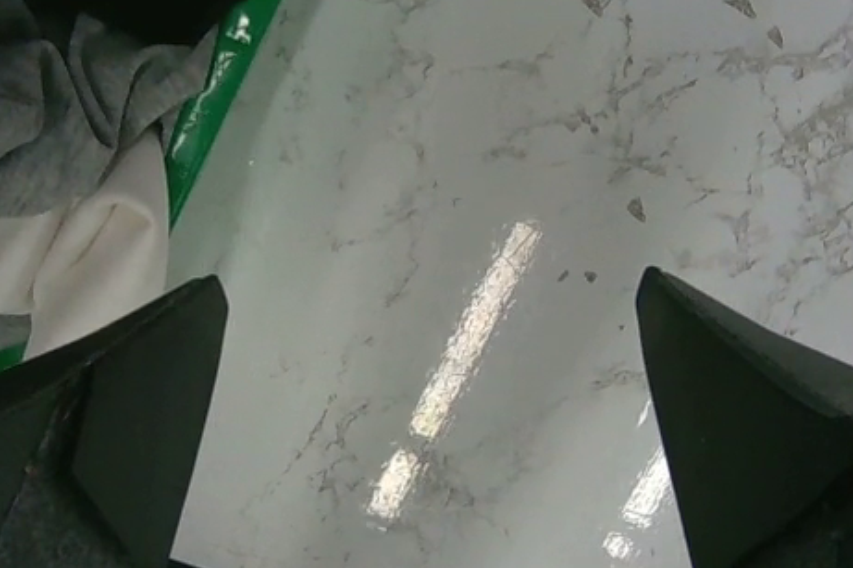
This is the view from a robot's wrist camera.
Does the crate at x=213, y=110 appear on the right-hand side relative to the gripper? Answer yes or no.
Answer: No.
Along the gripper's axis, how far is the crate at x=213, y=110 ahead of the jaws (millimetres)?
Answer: The axial distance from the jaws to the crate at x=213, y=110 is 73 mm.
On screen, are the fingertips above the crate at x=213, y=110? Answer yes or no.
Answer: No.
